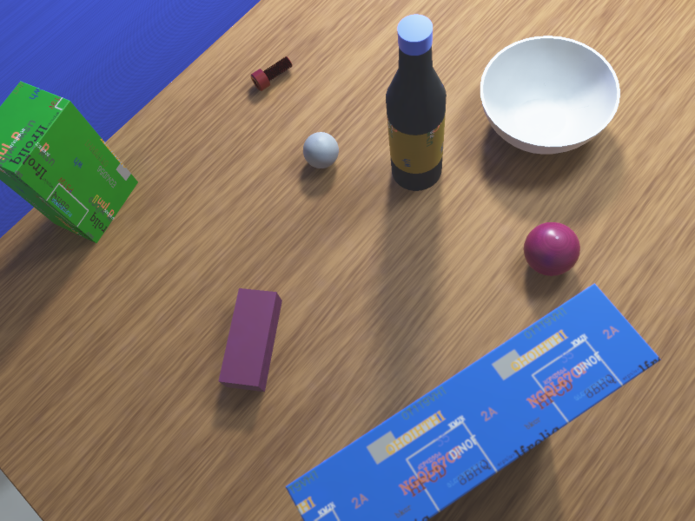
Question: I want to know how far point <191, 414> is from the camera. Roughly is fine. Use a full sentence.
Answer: The camera sees point <191, 414> at a depth of 65cm.

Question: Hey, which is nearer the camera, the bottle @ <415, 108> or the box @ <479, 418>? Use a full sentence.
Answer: In the depth comparison of the bottle @ <415, 108> and the box @ <479, 418>, the closer one is the box.

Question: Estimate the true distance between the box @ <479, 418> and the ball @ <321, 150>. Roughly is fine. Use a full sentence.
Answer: From the box @ <479, 418> to the ball @ <321, 150> it is 46cm.

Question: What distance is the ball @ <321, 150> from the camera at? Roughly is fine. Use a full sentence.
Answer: Relative to the camera, the ball @ <321, 150> sits at a depth of 72cm.

